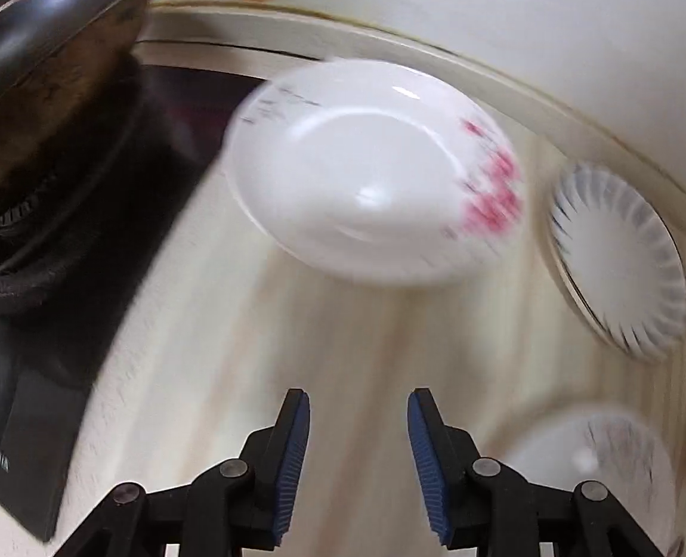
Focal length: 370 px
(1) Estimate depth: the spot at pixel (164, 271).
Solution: around 22.8 cm
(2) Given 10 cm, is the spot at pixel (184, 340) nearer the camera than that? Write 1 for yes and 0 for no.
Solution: 0
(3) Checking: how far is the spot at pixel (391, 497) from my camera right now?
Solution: around 18.9 cm
